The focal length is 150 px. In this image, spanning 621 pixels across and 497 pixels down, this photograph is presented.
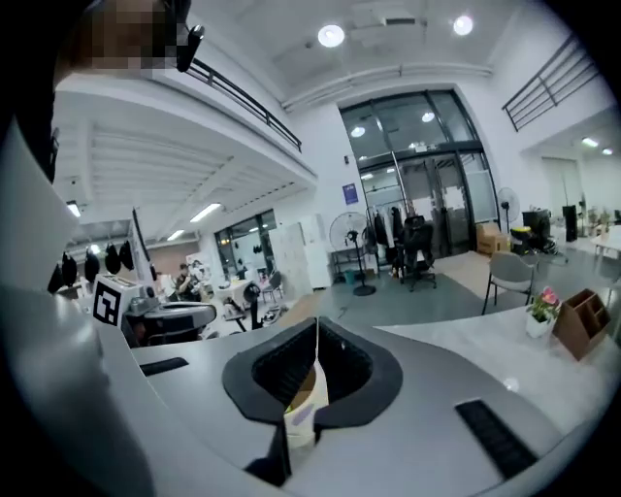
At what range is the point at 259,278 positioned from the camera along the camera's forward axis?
4.610 metres

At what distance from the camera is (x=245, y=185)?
2.997 m

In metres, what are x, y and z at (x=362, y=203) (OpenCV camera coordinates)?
(1.000, -1.004, 3.189)

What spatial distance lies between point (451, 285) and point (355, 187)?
270.5cm

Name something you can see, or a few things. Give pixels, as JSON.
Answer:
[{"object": "container", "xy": [302, 413]}]

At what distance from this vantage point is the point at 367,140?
10.485 ft

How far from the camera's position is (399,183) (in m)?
3.070

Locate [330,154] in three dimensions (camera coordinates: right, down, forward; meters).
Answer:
(0.295, -2.275, 3.251)

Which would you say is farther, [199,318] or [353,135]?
[353,135]

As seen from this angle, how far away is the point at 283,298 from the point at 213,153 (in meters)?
3.471

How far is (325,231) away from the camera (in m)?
3.575

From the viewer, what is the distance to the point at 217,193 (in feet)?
9.226

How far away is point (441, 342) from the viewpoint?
371mm

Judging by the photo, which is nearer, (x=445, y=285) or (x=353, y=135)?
(x=445, y=285)

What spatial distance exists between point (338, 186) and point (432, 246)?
7.711 ft

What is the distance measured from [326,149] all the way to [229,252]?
4482 mm

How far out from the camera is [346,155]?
3122 millimetres
